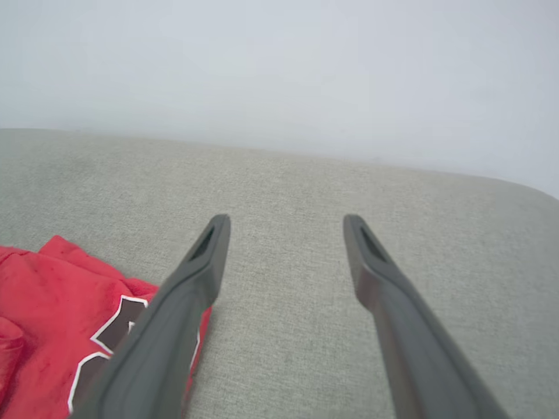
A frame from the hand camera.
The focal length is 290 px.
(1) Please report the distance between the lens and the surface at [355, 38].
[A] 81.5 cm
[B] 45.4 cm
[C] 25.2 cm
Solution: B
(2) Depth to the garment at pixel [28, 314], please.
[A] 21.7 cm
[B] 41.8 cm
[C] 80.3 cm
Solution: A
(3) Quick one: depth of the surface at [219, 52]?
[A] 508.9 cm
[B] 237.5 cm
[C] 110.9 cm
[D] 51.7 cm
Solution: D
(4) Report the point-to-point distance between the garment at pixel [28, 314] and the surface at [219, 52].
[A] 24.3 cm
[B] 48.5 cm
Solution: B
